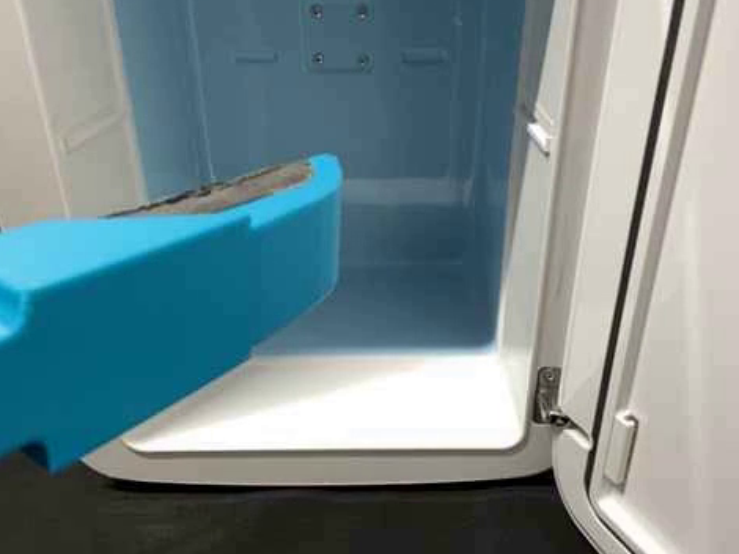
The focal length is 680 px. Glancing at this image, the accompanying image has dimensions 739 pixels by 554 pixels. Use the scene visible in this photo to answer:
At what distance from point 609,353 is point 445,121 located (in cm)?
25.3

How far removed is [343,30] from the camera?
0.467 m

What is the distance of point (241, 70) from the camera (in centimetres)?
47.9

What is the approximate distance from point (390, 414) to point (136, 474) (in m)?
0.142

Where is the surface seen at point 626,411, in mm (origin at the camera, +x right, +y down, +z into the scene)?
(111, 58, 293)

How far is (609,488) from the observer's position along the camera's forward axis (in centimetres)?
31.3

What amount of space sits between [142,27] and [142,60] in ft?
0.060

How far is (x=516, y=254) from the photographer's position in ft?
1.226

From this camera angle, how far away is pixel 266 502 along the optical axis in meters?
0.372

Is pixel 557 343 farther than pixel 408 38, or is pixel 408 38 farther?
pixel 408 38

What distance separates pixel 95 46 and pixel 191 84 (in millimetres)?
135

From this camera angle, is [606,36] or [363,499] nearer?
[606,36]

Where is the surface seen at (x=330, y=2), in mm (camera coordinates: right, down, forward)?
(-25, -182, 459)

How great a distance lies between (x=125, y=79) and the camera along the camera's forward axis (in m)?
0.377

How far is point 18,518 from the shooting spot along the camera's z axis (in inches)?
14.60

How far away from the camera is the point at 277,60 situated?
1.565ft

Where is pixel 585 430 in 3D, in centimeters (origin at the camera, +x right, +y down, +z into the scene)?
(10.1, 7.2, 31.7)

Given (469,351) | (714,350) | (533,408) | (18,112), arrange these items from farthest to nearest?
(469,351) → (533,408) → (18,112) → (714,350)

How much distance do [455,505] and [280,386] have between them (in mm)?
124

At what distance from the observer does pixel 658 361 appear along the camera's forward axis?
0.893ft

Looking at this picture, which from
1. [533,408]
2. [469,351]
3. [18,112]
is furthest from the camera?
[469,351]

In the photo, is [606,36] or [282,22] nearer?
[606,36]

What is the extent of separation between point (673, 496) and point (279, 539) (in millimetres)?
190
